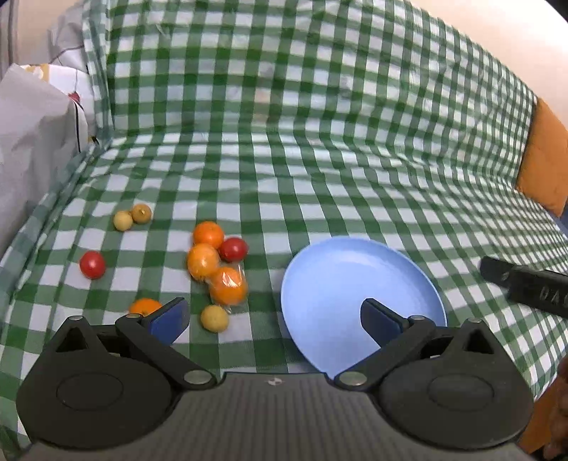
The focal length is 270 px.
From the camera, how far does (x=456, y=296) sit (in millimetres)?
313

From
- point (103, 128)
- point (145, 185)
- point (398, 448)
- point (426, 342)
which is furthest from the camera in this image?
point (103, 128)

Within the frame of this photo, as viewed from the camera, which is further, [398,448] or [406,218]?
[406,218]

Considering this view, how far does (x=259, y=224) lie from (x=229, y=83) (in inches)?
12.80

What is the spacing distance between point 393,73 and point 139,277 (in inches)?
25.78

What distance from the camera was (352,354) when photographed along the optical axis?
0.235 meters

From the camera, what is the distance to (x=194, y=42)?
1.297ft

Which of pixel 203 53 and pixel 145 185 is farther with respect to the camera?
pixel 203 53

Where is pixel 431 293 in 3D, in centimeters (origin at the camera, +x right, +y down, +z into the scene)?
(19.6, 7.2, 29.1)

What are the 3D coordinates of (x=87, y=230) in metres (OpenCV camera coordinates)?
(-0.246, -0.008, 0.280)

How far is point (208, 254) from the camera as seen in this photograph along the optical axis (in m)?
0.270

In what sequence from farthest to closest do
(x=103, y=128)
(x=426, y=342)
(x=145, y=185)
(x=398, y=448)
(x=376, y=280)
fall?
(x=103, y=128)
(x=145, y=185)
(x=376, y=280)
(x=426, y=342)
(x=398, y=448)

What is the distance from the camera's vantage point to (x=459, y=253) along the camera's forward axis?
0.383 meters

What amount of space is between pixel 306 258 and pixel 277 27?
460mm

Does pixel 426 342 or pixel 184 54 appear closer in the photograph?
pixel 426 342

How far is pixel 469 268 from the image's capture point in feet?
1.181

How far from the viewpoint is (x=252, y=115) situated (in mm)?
518

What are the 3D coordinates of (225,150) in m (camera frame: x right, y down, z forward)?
(-0.097, -0.163, 0.472)

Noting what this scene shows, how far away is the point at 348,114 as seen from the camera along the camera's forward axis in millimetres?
549

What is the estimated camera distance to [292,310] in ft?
0.820

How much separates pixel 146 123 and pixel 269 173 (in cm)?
29.4

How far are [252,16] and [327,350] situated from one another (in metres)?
0.582

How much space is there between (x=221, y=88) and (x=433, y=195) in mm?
503
